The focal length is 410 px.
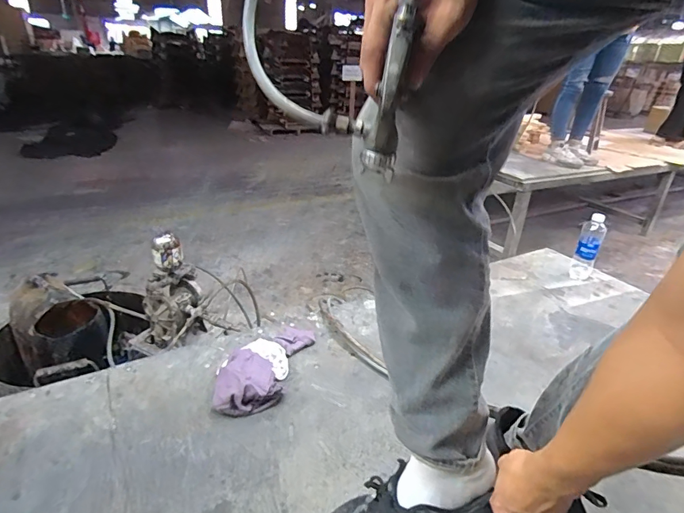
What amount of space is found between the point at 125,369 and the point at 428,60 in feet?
2.766

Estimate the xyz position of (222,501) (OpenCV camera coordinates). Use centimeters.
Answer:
(-18.2, 37.5, 63.2)

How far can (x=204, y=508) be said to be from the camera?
2.039 ft

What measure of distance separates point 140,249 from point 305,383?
216.0cm

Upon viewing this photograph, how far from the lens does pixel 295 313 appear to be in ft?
6.847

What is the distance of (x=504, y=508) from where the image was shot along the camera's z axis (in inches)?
19.01

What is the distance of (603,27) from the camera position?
1.295 feet

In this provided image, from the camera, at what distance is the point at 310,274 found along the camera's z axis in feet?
8.015

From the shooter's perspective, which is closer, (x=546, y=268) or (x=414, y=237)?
(x=414, y=237)

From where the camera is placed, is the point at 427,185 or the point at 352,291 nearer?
the point at 427,185

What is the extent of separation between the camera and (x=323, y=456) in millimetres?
706

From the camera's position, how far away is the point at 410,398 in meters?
0.498

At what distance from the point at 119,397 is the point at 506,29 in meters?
0.862

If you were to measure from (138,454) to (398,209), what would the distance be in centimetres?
61.6

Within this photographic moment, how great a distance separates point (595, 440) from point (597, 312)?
36.69 inches

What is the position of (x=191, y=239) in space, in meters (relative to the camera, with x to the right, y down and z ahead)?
(-1.008, -0.113, 2.769)

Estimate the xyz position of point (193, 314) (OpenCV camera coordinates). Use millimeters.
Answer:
(-434, 170, 1207)

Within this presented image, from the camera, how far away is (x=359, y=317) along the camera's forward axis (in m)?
1.063

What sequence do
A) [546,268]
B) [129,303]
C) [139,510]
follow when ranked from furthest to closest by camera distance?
1. [129,303]
2. [546,268]
3. [139,510]

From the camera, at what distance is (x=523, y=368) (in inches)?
35.62

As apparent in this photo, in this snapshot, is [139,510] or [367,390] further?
[367,390]

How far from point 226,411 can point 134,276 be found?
1.873 m

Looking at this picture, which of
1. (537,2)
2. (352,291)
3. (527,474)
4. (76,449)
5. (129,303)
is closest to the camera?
(537,2)
